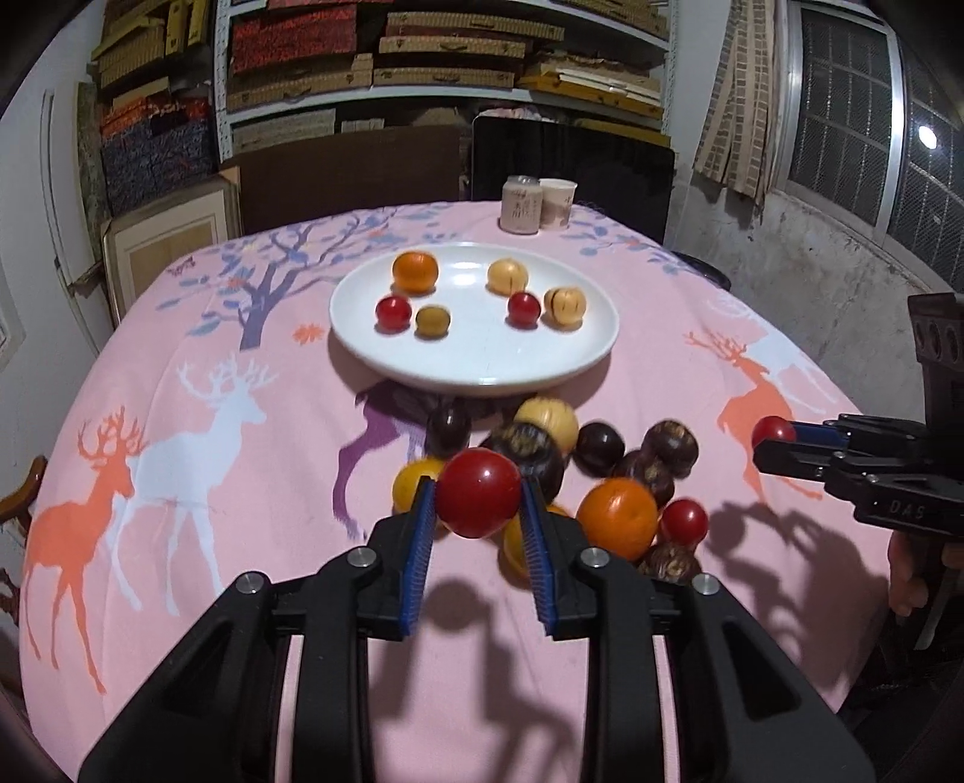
The width across the red tomato at (480,485) works out to 0.030 m.
Going straight from the red tomato at (480,485) to the white plate at (483,357) covers 0.196 m.
